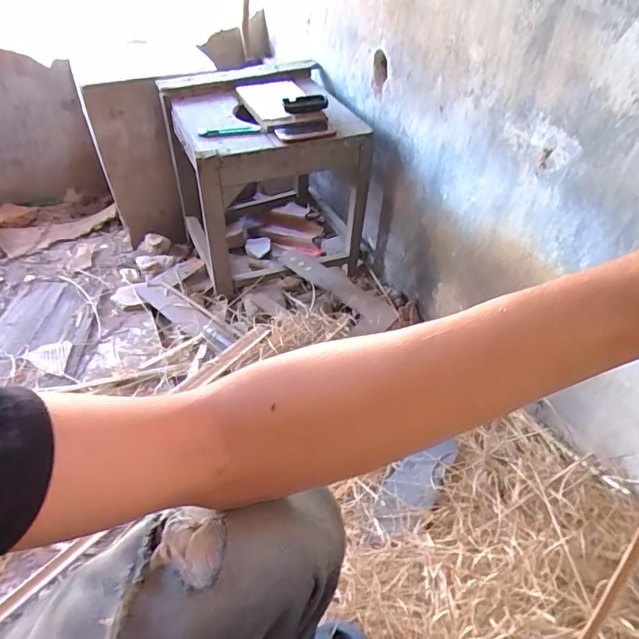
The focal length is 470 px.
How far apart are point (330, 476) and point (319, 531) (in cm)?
6.7

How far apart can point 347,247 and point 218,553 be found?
1.13 meters

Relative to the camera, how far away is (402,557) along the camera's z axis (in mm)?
771

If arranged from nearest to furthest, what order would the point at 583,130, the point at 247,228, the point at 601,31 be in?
the point at 601,31 → the point at 583,130 → the point at 247,228

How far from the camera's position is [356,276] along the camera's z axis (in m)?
1.48

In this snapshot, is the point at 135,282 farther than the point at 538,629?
Yes

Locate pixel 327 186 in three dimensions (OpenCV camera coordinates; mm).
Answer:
(27, -434, 1540)

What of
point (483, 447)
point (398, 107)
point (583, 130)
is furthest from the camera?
point (398, 107)

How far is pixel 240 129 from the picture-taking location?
1.16 meters

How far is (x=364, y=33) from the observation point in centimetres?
110.6

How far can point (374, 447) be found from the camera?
0.26 m

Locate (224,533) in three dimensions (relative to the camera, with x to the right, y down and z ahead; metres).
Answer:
(-0.062, 0.140, 0.309)

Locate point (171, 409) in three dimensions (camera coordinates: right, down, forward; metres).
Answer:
(-0.086, 0.052, 0.275)

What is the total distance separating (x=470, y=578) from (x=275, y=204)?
124.1cm

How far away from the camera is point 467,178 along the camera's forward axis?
3.118 feet

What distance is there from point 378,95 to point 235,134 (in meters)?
0.36

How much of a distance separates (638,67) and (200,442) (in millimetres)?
700

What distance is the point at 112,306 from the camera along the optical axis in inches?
49.71

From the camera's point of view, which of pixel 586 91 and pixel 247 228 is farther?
pixel 247 228

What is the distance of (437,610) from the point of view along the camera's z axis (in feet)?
2.30

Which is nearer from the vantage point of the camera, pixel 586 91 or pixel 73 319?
pixel 586 91

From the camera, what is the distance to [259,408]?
0.892 feet

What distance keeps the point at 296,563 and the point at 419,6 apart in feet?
3.30
